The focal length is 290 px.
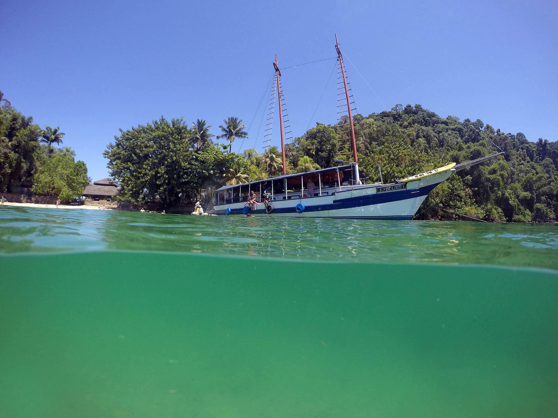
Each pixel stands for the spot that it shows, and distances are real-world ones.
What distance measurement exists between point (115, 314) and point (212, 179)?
29.4 metres

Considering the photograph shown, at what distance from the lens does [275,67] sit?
3016 cm

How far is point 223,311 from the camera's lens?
294 inches

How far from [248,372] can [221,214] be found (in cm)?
2209

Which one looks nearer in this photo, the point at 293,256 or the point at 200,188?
the point at 293,256

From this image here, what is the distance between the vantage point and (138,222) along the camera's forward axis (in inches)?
401

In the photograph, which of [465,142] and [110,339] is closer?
[110,339]

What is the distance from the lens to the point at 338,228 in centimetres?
1096

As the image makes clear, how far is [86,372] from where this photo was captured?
161 inches

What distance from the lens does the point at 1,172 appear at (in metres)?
31.3

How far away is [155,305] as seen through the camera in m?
7.34

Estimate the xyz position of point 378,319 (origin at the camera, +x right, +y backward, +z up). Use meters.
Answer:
(2.65, -7.68, -2.96)

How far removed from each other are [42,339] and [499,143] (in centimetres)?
7041

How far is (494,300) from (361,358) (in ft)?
15.0

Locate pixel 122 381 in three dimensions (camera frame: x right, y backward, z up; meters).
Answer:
(-2.25, -4.13, -2.48)

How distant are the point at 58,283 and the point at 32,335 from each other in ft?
5.16

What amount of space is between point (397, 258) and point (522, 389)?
2901mm

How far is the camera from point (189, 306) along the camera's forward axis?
756 centimetres

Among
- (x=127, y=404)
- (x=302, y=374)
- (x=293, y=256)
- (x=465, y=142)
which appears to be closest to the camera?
(x=127, y=404)

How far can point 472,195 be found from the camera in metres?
28.5

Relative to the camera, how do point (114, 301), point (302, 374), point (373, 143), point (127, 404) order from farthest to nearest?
point (373, 143) > point (114, 301) > point (302, 374) > point (127, 404)

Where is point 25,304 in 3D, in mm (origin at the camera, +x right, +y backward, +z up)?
(-5431, -6160, -2047)

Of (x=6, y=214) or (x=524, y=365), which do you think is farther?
(x=6, y=214)
